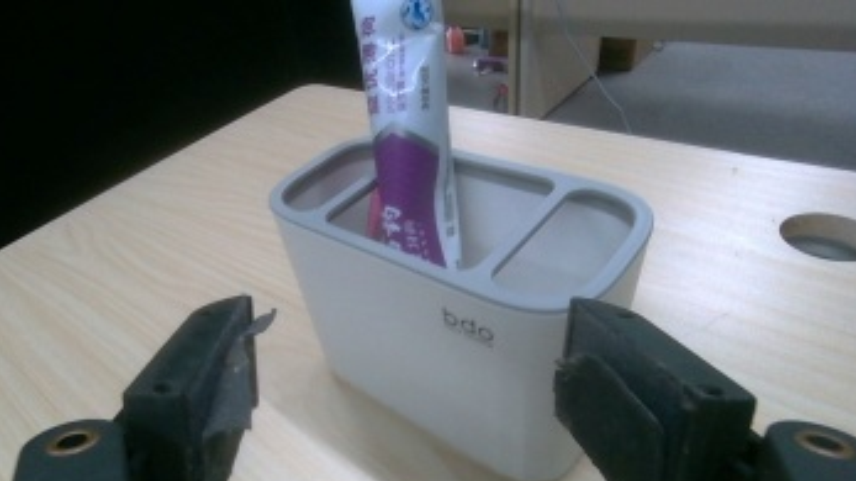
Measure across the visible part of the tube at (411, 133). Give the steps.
Actual size ≈ 3.1 cm
Opposite edges: (373, 136), (447, 131)
Apparent size = √((447 - 373)² + (136 - 131)²) = 74 px
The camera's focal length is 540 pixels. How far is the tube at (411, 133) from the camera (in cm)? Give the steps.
Distance from the camera = focal length · actual size / apparent size = 540 · 3.1 / 74 = 22.6 cm
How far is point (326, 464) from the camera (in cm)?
26.5
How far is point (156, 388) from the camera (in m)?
0.070
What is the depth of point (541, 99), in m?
1.629
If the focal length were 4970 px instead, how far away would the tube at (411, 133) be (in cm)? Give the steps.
Distance from the camera = focal length · actual size / apparent size = 4970 · 3.1 / 74 = 208.2 cm
